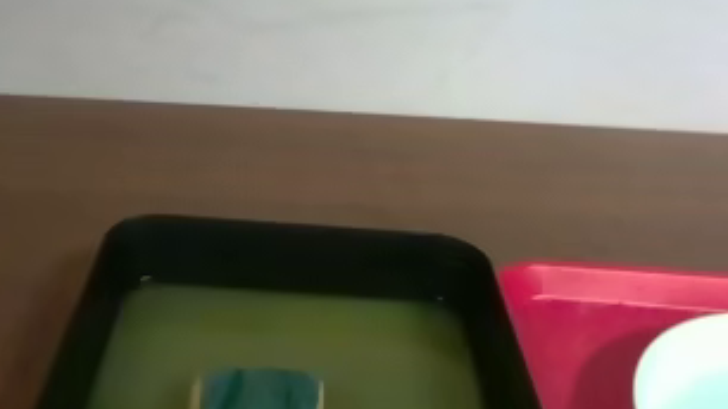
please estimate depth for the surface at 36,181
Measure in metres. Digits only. 0.478
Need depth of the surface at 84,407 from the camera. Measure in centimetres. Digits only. 31.2
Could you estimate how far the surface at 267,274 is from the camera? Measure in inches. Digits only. 15.7
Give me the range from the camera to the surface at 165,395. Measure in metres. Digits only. 0.329
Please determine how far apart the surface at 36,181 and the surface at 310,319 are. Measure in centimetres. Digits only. 21.8
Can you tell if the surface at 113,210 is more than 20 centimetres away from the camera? Yes.
